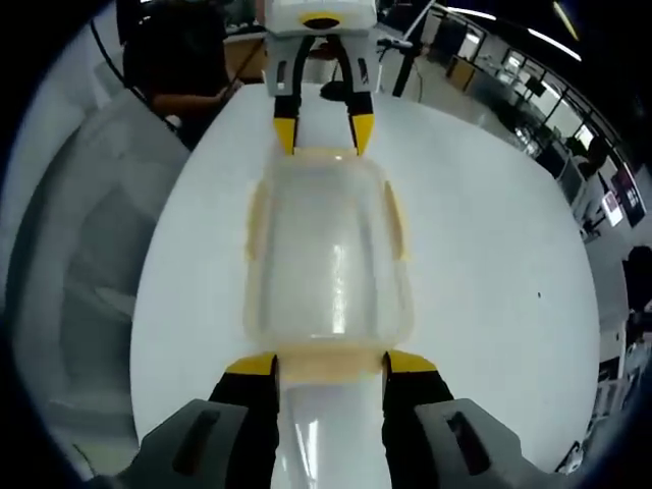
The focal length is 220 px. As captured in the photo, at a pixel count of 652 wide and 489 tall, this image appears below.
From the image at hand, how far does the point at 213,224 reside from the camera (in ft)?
0.72

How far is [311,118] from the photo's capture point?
327 millimetres

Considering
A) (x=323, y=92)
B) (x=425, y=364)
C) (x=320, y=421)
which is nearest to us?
(x=425, y=364)

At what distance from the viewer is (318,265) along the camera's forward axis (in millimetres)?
182

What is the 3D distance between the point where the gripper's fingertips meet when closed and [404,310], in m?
0.10

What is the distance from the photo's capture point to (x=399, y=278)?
21.8cm

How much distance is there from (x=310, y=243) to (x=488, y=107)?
496.3 cm

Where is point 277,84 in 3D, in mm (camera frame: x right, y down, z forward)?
(-45, -146, 144)

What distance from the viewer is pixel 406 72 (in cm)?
51.5

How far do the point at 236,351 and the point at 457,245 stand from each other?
0.28 metres

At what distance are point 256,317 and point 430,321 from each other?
17.4 cm

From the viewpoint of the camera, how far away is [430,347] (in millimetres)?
191

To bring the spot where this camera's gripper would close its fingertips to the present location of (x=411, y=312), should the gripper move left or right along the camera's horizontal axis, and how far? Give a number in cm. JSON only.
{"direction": "right", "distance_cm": 7.2}

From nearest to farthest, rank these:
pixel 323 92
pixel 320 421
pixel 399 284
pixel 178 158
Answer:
pixel 320 421, pixel 399 284, pixel 178 158, pixel 323 92

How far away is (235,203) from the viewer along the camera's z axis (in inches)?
9.27

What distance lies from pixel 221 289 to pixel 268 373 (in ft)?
0.45

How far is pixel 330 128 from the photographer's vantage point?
0.32 metres

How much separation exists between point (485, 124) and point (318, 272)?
3.63m

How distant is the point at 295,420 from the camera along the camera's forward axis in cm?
14.9

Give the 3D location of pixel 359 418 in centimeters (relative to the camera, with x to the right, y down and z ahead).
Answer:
(2.8, 15.7, 15.6)

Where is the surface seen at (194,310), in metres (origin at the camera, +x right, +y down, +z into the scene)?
(-0.135, 0.060, 0.179)

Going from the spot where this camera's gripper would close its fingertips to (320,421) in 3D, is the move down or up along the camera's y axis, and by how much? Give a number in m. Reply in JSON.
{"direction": "down", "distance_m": 0.101}

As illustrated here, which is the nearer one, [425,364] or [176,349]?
[425,364]

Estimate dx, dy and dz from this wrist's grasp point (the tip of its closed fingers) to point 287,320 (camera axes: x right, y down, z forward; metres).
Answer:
(-0.044, 0.000, 0.034)

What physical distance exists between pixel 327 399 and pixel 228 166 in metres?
0.30

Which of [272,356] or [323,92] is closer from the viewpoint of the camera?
[272,356]

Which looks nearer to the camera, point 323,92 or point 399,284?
point 399,284
